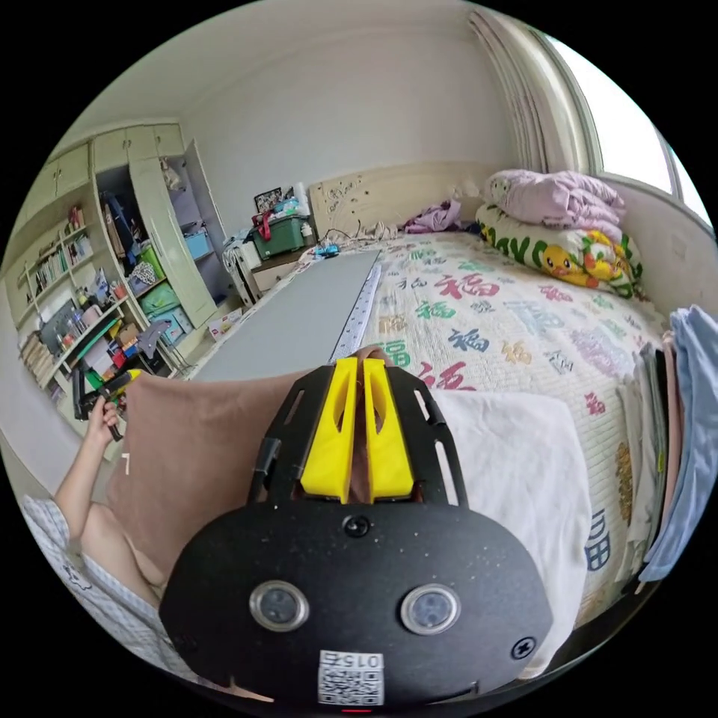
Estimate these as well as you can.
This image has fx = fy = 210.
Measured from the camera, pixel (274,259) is 251 centimeters away.
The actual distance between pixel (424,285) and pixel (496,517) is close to 96 centimeters.
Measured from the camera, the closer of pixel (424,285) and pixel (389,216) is pixel (424,285).
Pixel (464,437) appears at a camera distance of 31 centimeters.
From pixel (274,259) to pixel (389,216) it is 162 centimeters.
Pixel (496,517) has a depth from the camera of 20 centimeters.
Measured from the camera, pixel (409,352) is 61 centimeters away.
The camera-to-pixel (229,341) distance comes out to 97 centimeters.
